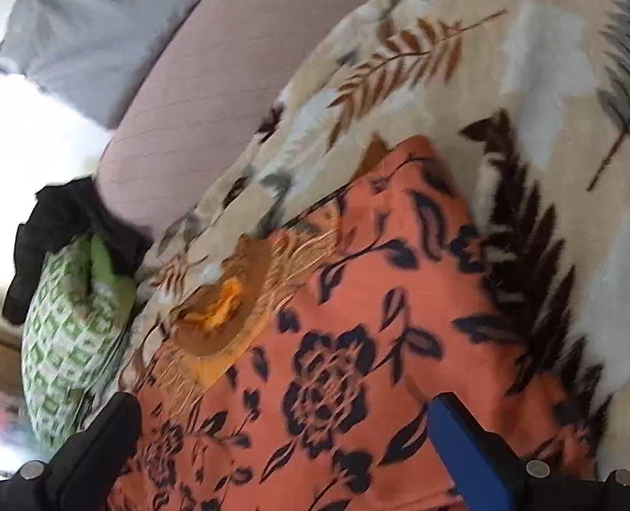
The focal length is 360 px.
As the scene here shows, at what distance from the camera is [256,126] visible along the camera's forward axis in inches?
17.11

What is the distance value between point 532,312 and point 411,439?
77 mm

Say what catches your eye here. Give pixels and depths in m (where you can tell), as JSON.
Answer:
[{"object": "leaf-print blanket", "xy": [592, 115]}, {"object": "pink mattress", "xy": [246, 57], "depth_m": 0.391}, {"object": "black cloth", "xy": [61, 224], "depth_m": 0.546}, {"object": "gold embroidered neckline", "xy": [217, 311], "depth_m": 0.330}, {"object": "garment", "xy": [332, 403], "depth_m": 0.177}]

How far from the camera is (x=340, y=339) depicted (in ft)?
0.645

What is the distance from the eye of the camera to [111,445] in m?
0.074

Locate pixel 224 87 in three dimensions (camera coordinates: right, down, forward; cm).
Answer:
(-11.1, -22.0, 41.2)

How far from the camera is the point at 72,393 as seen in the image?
21.26 inches

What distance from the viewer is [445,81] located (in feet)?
0.738

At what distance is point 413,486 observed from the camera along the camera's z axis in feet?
0.400

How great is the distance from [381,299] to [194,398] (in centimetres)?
21.7

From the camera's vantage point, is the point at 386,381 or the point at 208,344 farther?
the point at 208,344

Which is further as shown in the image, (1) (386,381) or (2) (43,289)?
(2) (43,289)

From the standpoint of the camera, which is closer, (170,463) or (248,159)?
(170,463)

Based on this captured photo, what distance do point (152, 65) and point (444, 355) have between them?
58.0cm

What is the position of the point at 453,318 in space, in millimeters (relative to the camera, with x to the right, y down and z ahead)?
(59, 25, 141)

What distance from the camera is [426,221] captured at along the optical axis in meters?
0.167

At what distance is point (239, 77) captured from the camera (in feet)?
1.325

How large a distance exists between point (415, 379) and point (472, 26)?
263 millimetres
